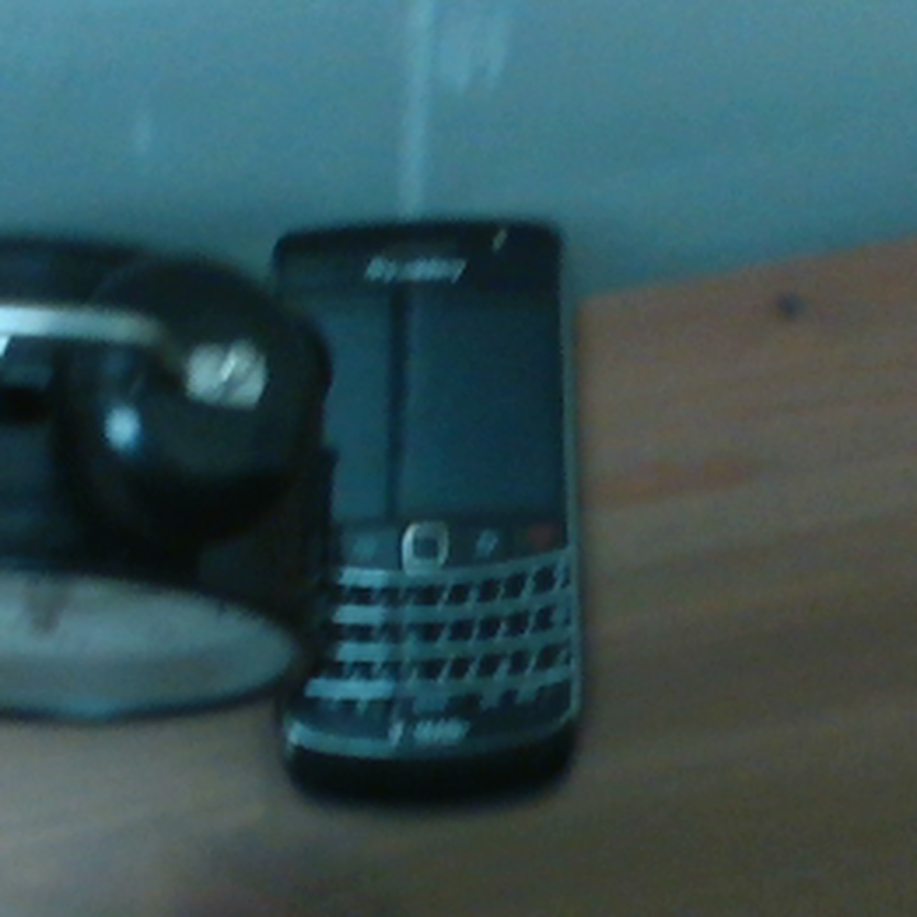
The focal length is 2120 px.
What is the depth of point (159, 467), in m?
0.303
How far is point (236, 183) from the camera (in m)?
0.410
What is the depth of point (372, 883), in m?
0.401
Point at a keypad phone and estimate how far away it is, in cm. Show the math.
Location: (432, 488)
Edge pixels: (423, 221), (436, 788)
Size in pixels = √((436 - 423)² + (788 - 221)²) = 567 px
Physical size ≈ 10.9 cm
Distance = focal length × physical size / size in pixels = 2120 × 10.9 / 567 = 40.8 cm
